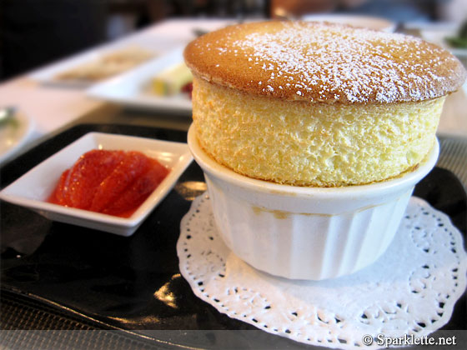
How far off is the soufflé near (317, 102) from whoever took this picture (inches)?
~7.1 inches
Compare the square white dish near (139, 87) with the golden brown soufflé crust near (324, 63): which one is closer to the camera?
the golden brown soufflé crust
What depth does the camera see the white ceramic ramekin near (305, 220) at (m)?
~0.206 meters
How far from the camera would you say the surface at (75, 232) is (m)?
~0.257 meters
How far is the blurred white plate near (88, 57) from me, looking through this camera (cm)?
~55.7 centimeters
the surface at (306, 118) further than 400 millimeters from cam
no
